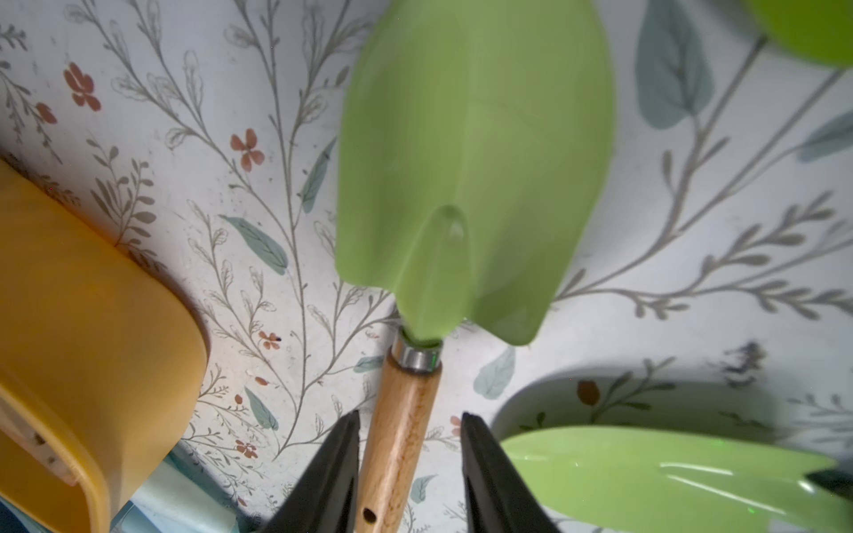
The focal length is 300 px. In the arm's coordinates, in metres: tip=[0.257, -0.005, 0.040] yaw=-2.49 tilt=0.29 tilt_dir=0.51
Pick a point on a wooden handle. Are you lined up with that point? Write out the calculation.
Wooden handle: at (407, 391)
Spot straight below the gripper: (432, 379)
Gap right in the picture: about -0.009 m
Gap up in the picture: about -0.005 m
Picture right, in the arm's axes = (cos(yaw), sin(yaw)) = (cos(-2.49), sin(-2.49)) = (-0.795, -0.606)
Picture up, in the arm's axes = (-sin(yaw), cos(yaw)) = (0.606, -0.795)
Move = gap right * picture right + gap up * picture up = -0.009 * (-0.795, -0.606) + (-0.005) * (0.606, -0.795) = (0.004, 0.009) m
Goal = tip + move = (0.257, -0.005) + (0.004, 0.009) = (0.261, 0.004) m
Distance to move = sqrt(0.004^2 + 0.009^2) = 0.010 m
Lined up (within 0.02 m)? 0.010 < 0.02, so yes
